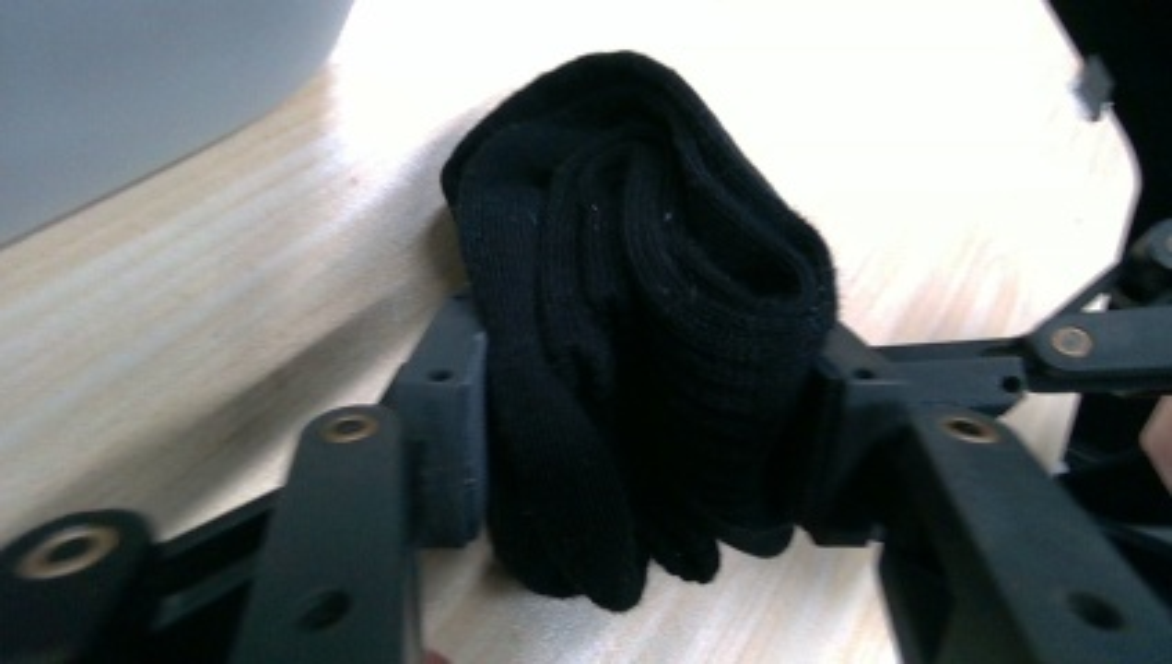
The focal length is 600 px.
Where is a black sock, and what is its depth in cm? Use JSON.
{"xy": [653, 272], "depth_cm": 8.2}
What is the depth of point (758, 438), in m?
0.082
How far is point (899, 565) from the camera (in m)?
0.070
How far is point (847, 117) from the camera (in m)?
0.194
